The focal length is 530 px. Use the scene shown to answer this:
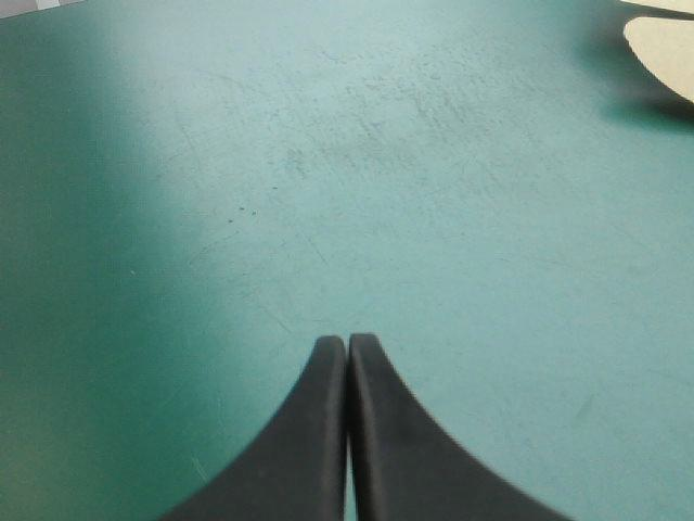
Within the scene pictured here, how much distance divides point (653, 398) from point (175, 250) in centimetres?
27.9

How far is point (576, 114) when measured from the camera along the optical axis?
1.383ft

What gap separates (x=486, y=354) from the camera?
0.921 ft

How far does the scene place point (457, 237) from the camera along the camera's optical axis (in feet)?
1.112

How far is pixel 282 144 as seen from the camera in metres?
0.416

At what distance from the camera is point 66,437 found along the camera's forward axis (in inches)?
10.42

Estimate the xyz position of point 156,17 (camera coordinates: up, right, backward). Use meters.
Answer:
(0.233, -0.200, -0.583)

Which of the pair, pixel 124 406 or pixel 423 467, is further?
pixel 124 406

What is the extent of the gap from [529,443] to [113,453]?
195mm

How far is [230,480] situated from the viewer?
67 millimetres

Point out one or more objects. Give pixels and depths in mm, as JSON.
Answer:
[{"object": "box", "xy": [664, 39], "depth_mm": 418}]

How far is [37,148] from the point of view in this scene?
0.433 metres

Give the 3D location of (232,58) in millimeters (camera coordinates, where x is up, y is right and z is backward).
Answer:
(168, -105, -515)

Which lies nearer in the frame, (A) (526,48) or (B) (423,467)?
(B) (423,467)

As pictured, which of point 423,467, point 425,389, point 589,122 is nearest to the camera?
point 423,467

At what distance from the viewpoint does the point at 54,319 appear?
0.314m

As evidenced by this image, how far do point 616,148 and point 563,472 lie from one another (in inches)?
9.72

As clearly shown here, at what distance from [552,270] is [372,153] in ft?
0.509
